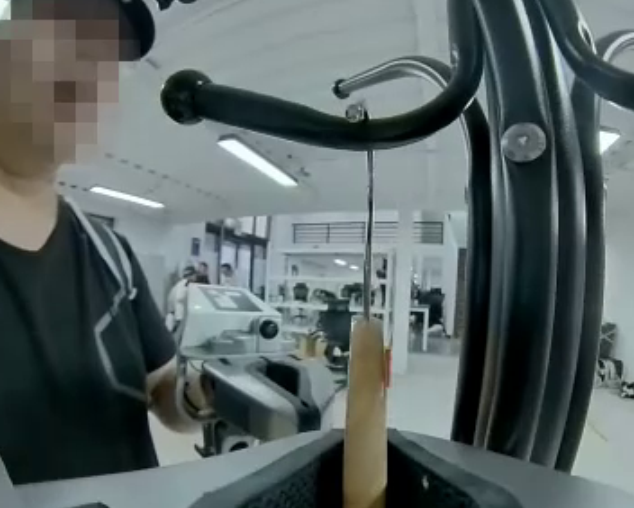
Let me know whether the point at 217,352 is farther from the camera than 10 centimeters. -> Yep
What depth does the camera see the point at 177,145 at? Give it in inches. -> Roughly 128.1 inches from the viewpoint.
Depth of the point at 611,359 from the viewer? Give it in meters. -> Somewhere near 2.609 meters.
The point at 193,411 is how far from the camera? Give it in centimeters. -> Approximately 19.3 centimeters.
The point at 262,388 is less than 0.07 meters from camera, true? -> Nope
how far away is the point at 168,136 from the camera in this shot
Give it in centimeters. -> The camera is 303.3 centimeters from the point at 168,136.
